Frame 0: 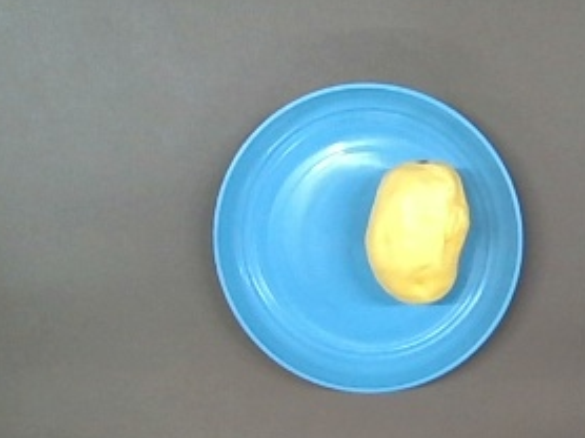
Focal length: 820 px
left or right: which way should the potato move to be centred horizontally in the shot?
left
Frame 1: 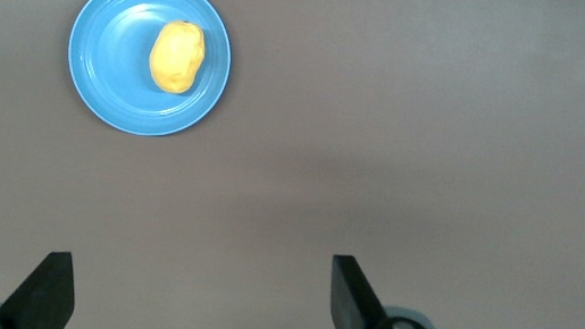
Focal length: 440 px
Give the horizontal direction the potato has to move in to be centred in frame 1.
right
